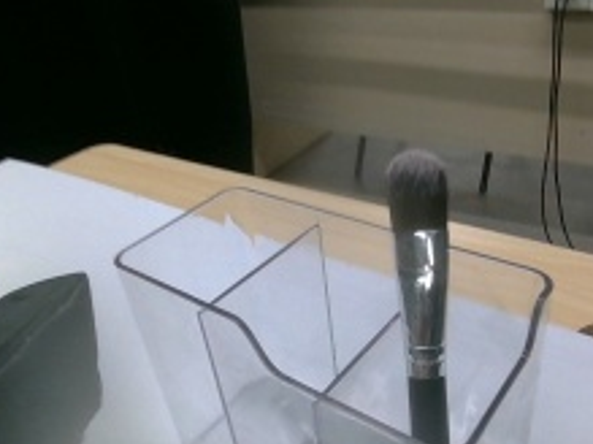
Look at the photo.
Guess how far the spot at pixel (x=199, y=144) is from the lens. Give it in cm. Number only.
148.5

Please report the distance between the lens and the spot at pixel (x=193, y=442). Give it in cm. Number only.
23.0

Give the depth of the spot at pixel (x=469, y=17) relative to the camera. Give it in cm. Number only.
132.5

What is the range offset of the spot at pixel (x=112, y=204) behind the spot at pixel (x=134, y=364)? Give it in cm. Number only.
16.1

